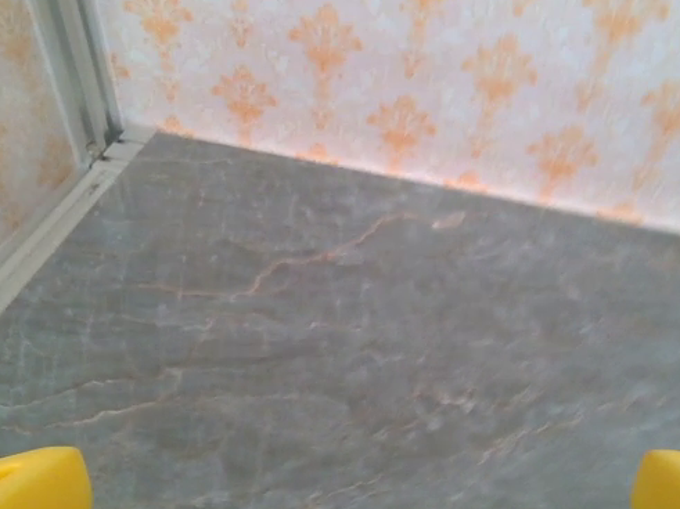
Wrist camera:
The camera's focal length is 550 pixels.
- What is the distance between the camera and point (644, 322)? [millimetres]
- 383 mm
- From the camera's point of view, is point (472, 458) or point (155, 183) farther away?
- Point (155, 183)
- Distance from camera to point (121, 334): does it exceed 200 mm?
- Yes
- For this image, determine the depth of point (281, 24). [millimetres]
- 449 mm
